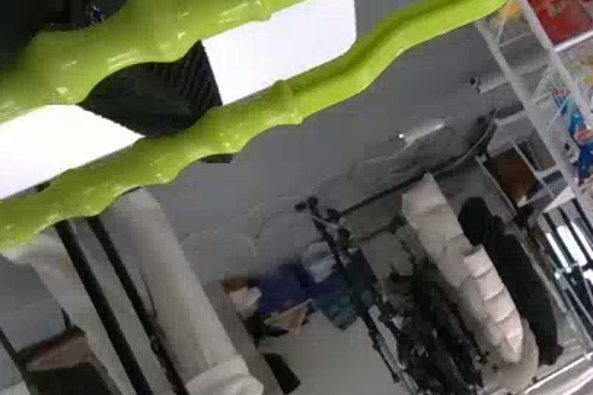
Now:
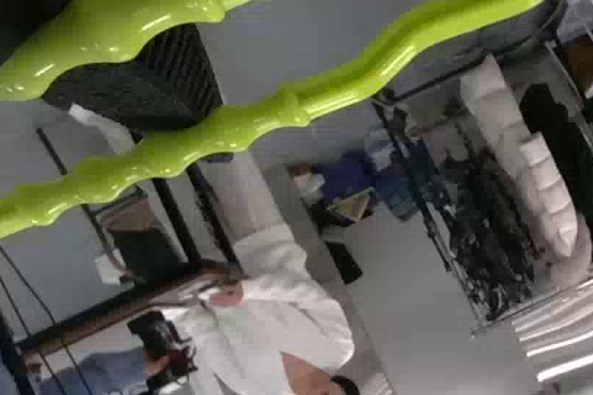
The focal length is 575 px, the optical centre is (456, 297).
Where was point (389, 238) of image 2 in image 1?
[329, 348]
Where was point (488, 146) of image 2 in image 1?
[429, 257]
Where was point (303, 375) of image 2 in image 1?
out of view
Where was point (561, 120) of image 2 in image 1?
[499, 232]
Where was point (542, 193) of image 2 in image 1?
[487, 302]
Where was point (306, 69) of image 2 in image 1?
[250, 193]
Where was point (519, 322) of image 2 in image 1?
out of view
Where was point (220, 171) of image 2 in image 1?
[170, 306]
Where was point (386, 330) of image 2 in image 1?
out of view
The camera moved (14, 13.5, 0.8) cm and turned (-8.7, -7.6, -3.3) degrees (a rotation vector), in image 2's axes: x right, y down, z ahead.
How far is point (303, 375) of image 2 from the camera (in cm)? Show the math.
In image 1: out of view, so can't triangulate
Estimated depth ~ 214.7 cm
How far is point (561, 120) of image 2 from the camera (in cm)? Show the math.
In image 1: (499, 232)
Lens distortion: small
With the camera's turn undone = (499, 232) rotated by (8.7, 7.6, 3.3) degrees = (586, 144)
Parallax in x = 586 - 561 = 25 px
Pixels from centre = 586 - 456 = 130 px
Depth = (focal length * move right - pixels from centre * move ahead) / parallax = (575 * 14 - 130 * 0.8) / 25 = (8050 - 104) / 25 = 7946 / 25 = 317.8 cm
